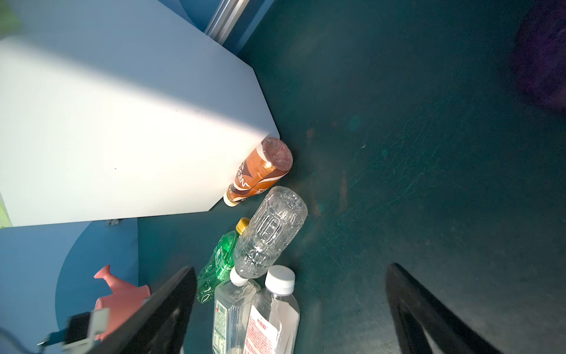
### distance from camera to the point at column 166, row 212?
37.9 centimetres

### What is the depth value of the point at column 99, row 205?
28.2 centimetres

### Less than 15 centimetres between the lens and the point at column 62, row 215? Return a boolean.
false

